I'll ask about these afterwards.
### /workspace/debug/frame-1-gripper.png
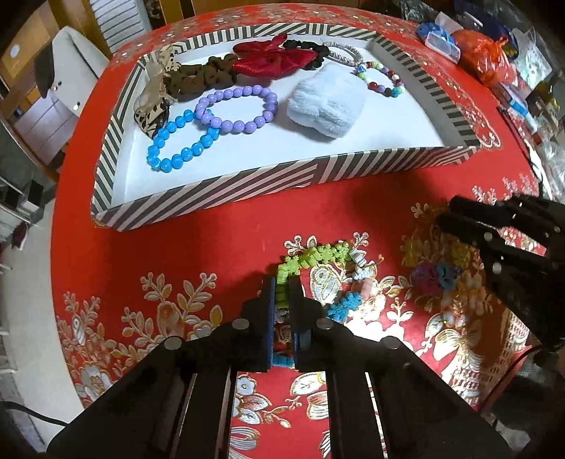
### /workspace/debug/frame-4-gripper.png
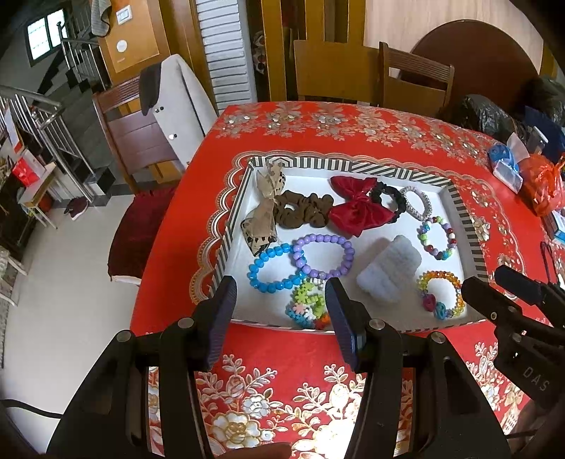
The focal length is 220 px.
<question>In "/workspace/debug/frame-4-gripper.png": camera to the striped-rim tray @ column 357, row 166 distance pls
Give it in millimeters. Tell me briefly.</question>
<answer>The striped-rim tray @ column 357, row 166 sits about 290mm away.</answer>
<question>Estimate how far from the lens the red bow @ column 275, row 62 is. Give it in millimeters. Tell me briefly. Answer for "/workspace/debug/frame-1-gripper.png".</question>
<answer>About 162mm from the camera.</answer>
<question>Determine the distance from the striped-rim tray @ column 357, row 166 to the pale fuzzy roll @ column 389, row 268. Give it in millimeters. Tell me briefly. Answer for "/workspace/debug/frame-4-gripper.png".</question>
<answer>Roughly 162mm.</answer>
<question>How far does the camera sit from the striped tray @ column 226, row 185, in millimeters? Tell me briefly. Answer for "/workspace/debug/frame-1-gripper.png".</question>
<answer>The striped tray @ column 226, row 185 sits about 116mm away.</answer>
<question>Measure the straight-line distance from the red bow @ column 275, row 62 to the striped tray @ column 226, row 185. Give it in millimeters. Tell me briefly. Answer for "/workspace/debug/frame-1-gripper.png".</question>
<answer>approx 146mm</answer>
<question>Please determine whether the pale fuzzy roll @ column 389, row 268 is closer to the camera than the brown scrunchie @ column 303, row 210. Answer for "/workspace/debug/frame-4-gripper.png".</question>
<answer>yep</answer>
